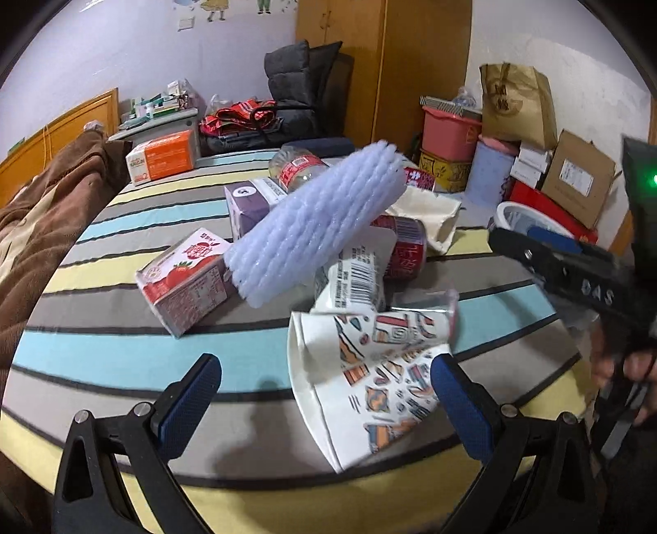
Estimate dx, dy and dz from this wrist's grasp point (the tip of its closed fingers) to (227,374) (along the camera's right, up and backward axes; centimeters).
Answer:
(-5.8, -1.9, -0.5)

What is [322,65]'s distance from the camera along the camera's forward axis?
66.8 centimetres

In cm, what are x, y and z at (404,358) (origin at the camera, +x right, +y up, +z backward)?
(4.3, -4.1, -12.9)

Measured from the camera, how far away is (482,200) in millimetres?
836

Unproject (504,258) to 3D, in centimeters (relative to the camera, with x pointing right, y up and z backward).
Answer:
(20.9, 2.9, -24.0)

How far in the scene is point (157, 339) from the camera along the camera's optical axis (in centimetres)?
14.6

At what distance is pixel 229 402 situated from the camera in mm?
124

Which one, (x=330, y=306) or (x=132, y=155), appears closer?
(x=330, y=306)

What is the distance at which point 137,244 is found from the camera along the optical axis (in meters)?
0.223

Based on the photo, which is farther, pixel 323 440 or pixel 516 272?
pixel 516 272

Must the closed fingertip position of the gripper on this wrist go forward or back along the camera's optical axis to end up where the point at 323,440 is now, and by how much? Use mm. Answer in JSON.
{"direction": "back", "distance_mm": 25}

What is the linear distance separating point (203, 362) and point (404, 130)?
1094 millimetres

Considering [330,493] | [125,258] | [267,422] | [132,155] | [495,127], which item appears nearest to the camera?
[330,493]

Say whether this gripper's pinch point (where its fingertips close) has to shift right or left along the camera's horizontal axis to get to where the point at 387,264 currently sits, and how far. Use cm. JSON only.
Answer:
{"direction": "right", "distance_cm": 4.3}

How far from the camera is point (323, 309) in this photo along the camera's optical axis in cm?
11.9

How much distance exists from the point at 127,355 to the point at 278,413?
0.116 m

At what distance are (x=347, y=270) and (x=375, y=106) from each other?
91.8 cm

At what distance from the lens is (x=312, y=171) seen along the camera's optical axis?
9.16 inches

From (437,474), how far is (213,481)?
11.7cm

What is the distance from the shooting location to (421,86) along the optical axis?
28.99 inches

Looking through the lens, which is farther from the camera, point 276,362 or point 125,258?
point 125,258

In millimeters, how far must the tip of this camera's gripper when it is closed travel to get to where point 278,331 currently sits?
43

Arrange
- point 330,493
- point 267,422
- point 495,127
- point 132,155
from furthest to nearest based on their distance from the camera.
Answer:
point 495,127 → point 132,155 → point 267,422 → point 330,493

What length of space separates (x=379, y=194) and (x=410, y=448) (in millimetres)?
138

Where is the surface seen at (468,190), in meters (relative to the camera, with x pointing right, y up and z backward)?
(0.602, 0.390, -0.883)

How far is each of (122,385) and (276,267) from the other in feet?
0.440

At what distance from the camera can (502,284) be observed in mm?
208
